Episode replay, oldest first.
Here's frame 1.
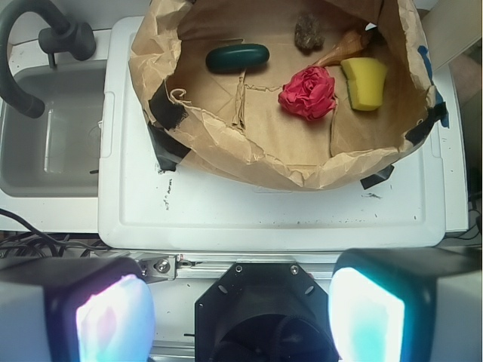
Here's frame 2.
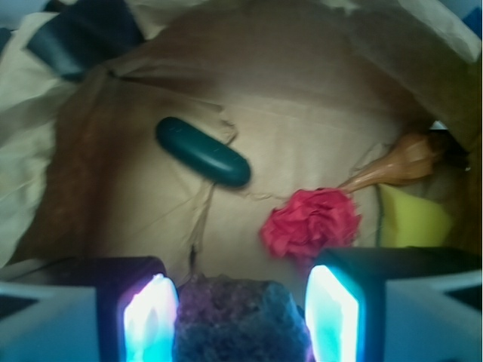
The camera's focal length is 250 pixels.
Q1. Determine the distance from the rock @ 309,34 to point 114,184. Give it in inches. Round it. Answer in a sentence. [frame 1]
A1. Measured point to point, the rock @ 309,34 and point 114,184 are 11 inches apart.

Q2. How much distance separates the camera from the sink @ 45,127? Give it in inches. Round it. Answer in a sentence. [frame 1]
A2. From where the picture was taken, the sink @ 45,127 is about 15 inches away.

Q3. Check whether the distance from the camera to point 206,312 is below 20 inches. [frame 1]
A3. Yes

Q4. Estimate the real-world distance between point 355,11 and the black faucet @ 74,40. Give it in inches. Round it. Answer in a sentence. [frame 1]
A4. The straight-line distance between point 355,11 and the black faucet @ 74,40 is 13 inches.

